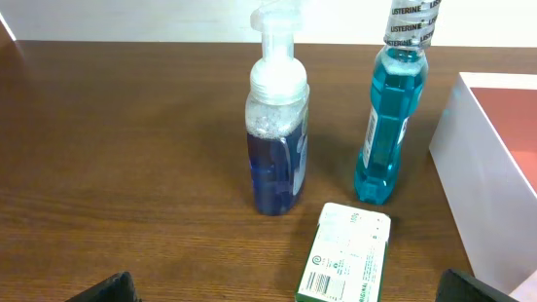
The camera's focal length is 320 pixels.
If a tool sits on the left side of the green-white packet at <345, 260> in the camera's view and pushes it sideways, will the green-white packet at <345, 260> move away from the gripper?
A. yes B. no
Answer: A
If you numbered the blue mouthwash bottle at <392, 116> and the foam pump bottle at <277, 127> from right to left, which would get number 1: the blue mouthwash bottle at <392, 116> or the foam pump bottle at <277, 127>?
A. the blue mouthwash bottle B. the foam pump bottle
Answer: A
Trimming the image from the bottom edge upward, which of the green-white packet at <345, 260> or the blue mouthwash bottle at <392, 116> stays visible longer?
A. the blue mouthwash bottle B. the green-white packet
Answer: A
Counting items across the picture from one side, which side, right or left, should you count from for the foam pump bottle at <277, 127> to be counted after the blue mouthwash bottle at <392, 116>?
A. left B. right
Answer: B
